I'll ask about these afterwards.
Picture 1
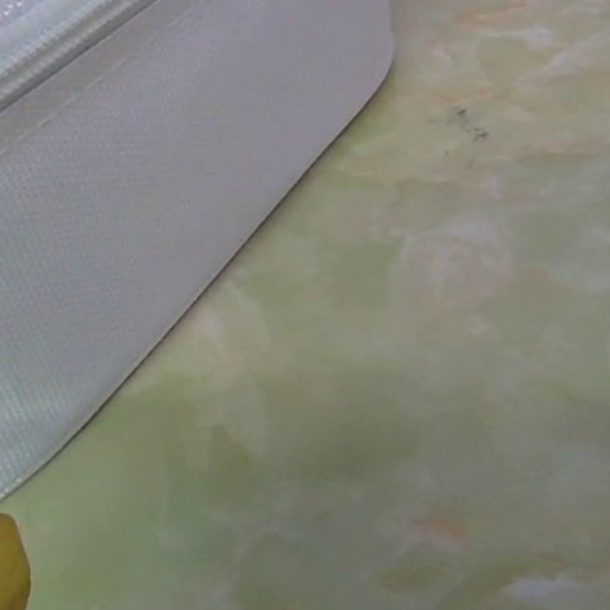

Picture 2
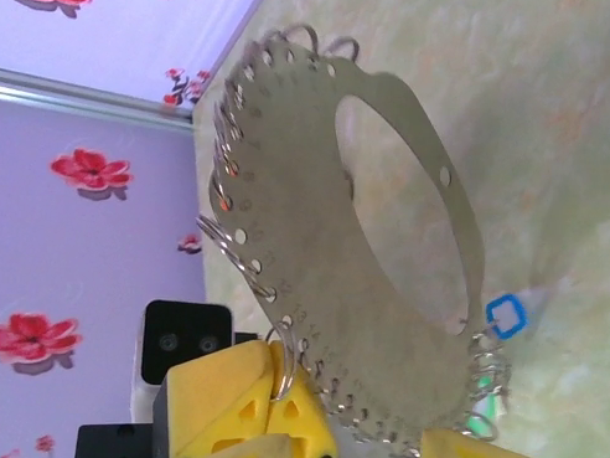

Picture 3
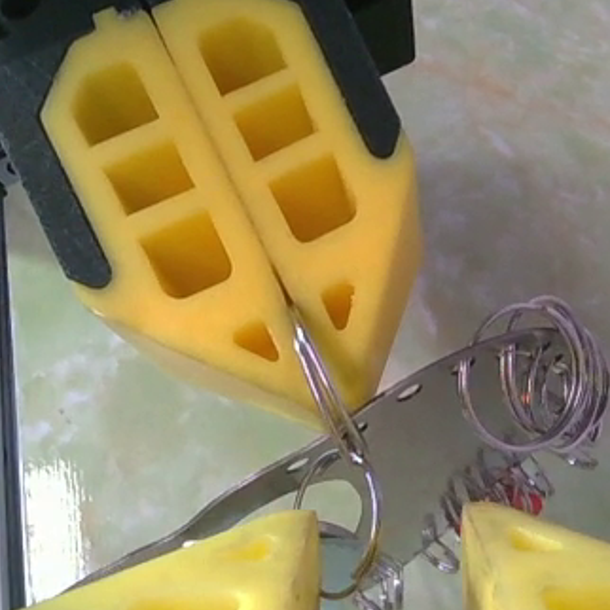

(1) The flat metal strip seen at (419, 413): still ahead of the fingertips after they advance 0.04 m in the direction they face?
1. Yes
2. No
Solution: 2.
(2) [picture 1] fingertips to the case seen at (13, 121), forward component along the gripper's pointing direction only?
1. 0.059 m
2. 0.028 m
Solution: 1.
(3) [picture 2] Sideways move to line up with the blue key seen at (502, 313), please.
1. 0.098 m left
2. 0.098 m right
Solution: 2.
